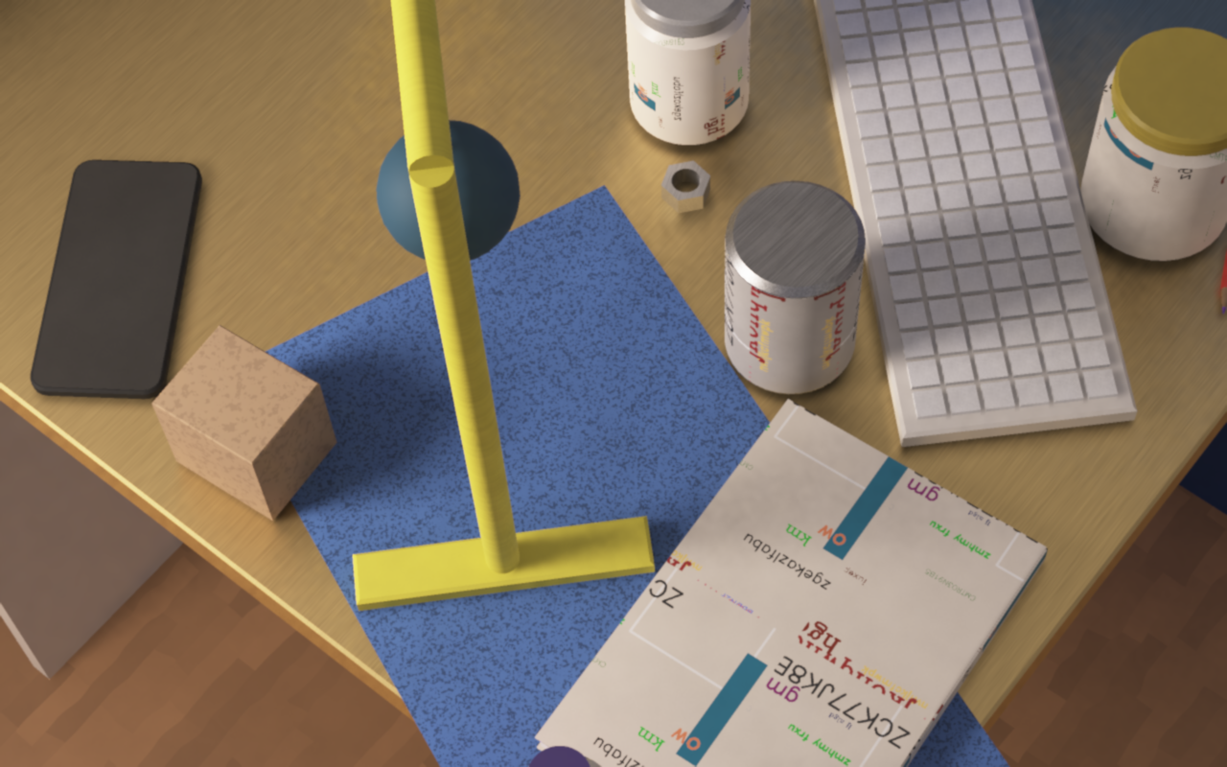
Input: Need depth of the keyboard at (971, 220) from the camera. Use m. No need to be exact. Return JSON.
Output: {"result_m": 1.3}
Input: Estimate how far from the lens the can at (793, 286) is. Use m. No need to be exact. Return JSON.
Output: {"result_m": 1.2}
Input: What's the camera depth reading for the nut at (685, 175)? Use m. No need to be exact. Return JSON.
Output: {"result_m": 1.4}
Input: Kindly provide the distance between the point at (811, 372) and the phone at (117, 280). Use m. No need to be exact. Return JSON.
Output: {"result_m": 0.4}
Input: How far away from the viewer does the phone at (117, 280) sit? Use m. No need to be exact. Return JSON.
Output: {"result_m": 1.3}
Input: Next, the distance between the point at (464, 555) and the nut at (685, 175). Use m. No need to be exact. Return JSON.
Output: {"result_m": 0.3}
